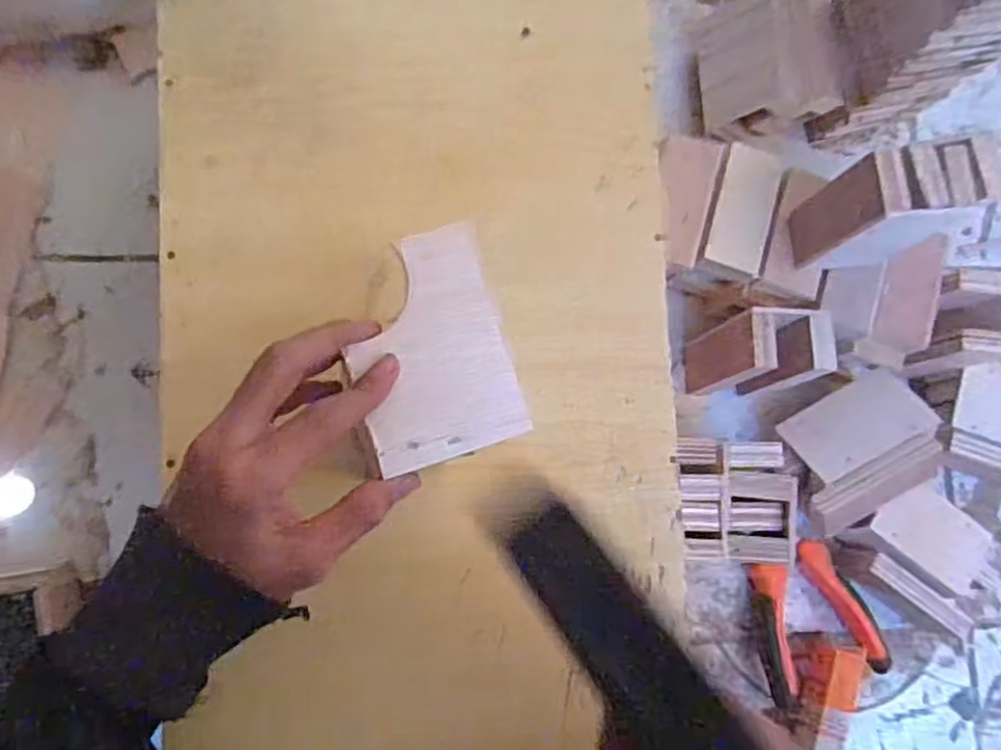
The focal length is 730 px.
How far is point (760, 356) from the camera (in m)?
0.521
